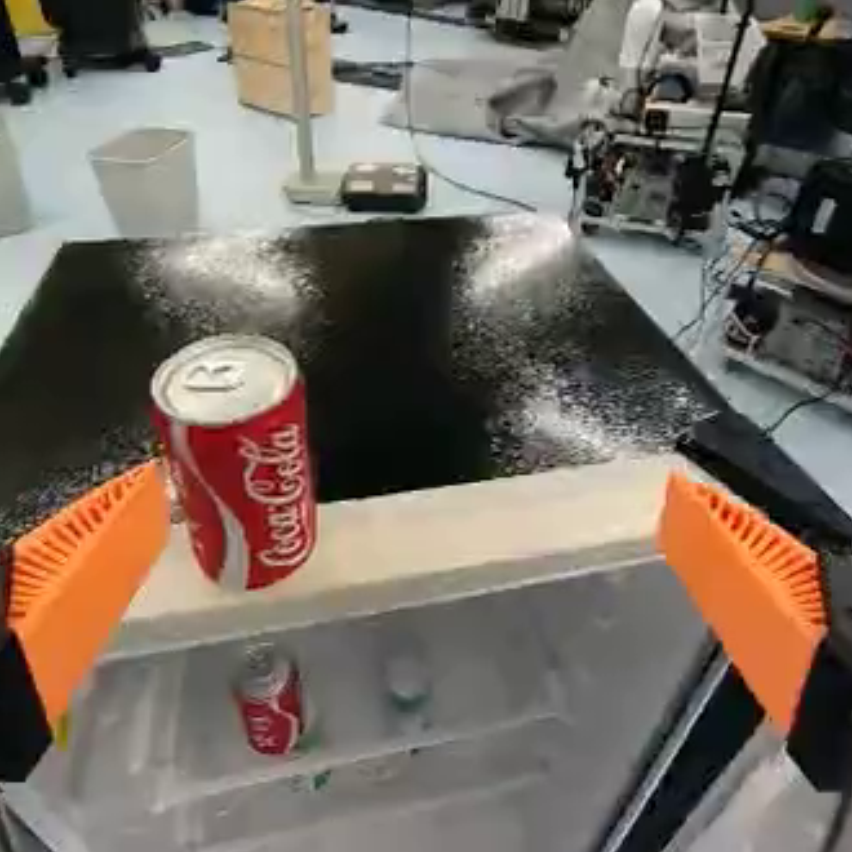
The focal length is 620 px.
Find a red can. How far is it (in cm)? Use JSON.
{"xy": [236, 471], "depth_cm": 24.3}
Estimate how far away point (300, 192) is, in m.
2.629
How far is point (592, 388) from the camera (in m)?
0.401
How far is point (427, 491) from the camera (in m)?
0.329
